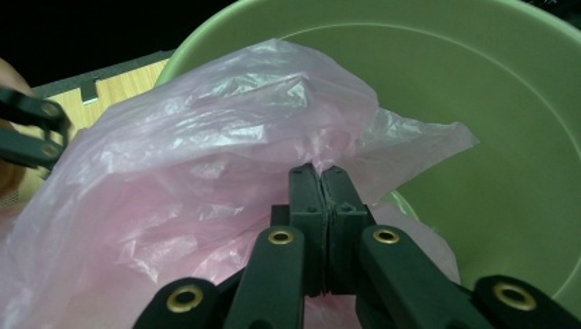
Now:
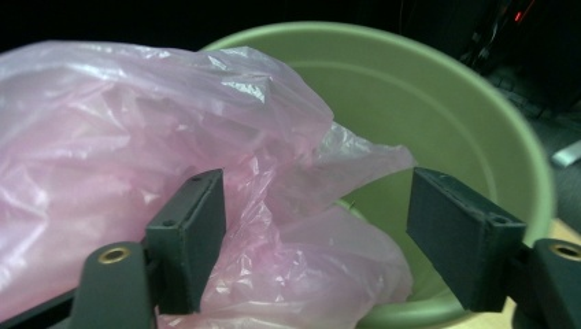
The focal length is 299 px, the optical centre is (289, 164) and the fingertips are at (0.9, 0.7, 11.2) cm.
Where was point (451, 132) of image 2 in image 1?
[525, 101]
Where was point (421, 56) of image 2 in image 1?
[485, 4]
